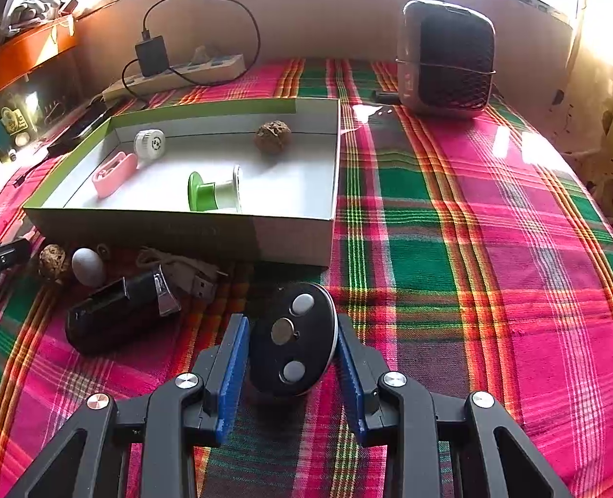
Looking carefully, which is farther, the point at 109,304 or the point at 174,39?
the point at 174,39

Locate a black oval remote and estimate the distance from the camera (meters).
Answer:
(292, 339), 0.106 meters

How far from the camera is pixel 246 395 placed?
0.385 feet

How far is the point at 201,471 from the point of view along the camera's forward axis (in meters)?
0.093

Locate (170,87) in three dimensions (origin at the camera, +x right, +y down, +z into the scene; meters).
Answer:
(-0.210, -0.256, 0.389)

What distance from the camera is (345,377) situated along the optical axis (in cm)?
9.0

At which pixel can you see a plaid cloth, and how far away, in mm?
[484, 262], 160 mm

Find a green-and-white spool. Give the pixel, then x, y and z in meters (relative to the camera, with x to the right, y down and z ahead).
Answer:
(214, 192), at (-0.053, -0.033, 0.166)

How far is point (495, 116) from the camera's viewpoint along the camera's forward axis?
312 mm

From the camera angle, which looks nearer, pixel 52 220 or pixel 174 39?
pixel 52 220

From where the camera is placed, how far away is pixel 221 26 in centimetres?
41.3

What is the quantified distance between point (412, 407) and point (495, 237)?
15.2 centimetres

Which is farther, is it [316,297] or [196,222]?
[196,222]

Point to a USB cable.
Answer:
(186, 271)

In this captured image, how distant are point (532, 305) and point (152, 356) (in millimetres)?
211

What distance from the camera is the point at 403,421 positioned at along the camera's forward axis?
0.063 m

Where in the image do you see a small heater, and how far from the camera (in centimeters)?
(447, 60), 23.3 centimeters

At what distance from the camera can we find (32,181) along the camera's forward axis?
25.2 centimetres

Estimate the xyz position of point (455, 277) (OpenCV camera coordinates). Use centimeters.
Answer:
(8.4, 1.6, 15.4)

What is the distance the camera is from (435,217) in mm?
183

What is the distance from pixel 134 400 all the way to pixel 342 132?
0.258 m

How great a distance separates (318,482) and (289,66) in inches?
20.22
